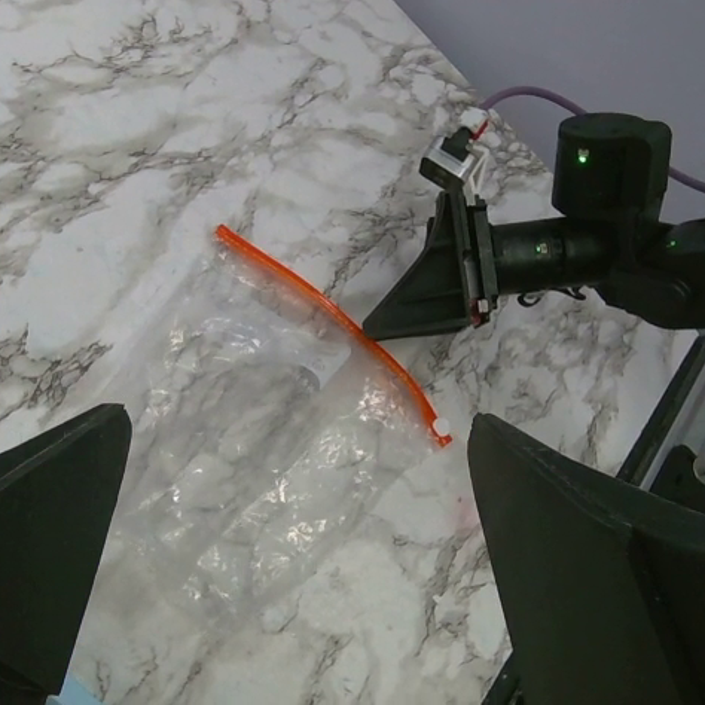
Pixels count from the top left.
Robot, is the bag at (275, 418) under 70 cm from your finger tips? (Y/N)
Y.
